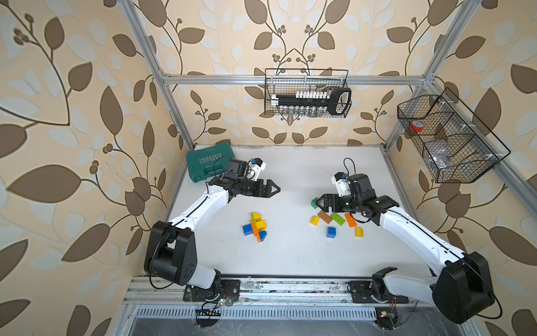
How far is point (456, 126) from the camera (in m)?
0.749
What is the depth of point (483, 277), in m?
0.411
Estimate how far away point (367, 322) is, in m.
0.695
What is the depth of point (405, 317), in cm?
69.9
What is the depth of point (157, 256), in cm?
44.0
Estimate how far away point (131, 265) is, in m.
0.769
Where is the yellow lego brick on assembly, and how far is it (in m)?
(261, 225), 0.896 m
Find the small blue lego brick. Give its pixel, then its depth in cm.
(248, 229), 88.2 cm
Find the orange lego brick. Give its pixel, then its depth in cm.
(256, 231), 87.4 cm
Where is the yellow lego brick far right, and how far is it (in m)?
(359, 231), 0.874 m
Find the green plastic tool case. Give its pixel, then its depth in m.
(204, 164), 1.089 m
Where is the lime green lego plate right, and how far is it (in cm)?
(337, 217), 93.4 cm
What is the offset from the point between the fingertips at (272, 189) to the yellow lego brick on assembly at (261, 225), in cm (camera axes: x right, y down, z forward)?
-4.9, 16.0, 5.7
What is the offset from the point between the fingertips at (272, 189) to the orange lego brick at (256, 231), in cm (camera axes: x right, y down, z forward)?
-6.8, 18.2, 3.6
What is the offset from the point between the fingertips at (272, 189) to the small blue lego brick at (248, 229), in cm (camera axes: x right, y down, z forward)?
-10.5, 17.5, 4.3
